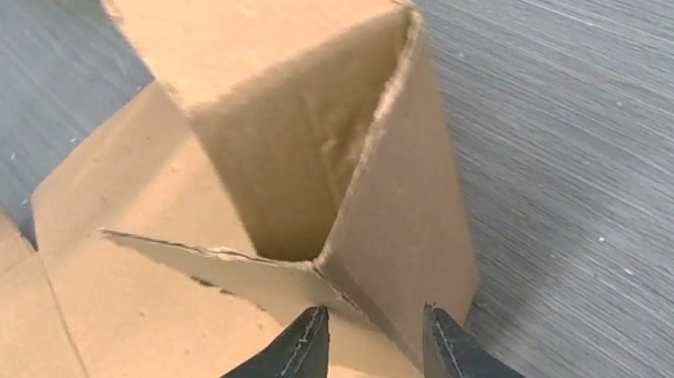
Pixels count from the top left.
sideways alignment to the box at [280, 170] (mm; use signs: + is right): -22
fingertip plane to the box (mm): 17
